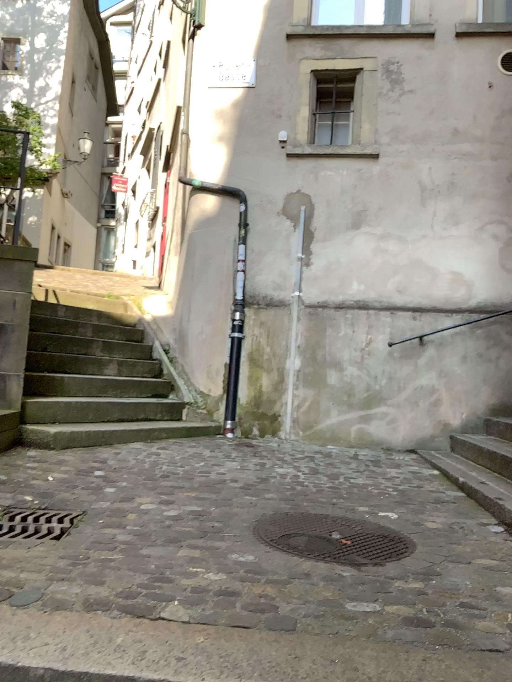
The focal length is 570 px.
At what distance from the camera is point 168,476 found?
11.3 ft

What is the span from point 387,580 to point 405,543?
0.45m

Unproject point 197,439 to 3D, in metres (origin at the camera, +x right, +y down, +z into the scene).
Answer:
(-0.51, 0.86, 4.87)

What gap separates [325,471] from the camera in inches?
152

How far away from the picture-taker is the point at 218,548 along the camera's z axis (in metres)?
2.23

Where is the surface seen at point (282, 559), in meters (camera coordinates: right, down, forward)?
(0.10, 0.84, 2.16)

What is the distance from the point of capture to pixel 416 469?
4062 mm

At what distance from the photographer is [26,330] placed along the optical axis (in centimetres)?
432

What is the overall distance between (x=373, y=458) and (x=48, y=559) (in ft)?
9.54

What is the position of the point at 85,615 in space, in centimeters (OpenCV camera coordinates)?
(-49, 79, 163)

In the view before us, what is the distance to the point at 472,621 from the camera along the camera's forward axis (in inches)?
68.7

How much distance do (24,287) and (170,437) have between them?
5.54 ft

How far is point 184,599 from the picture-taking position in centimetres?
176

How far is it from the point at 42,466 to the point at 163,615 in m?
2.12

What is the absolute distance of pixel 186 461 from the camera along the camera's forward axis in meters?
3.99

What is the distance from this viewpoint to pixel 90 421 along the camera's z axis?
4.40 meters

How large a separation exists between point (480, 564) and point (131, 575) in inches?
52.9
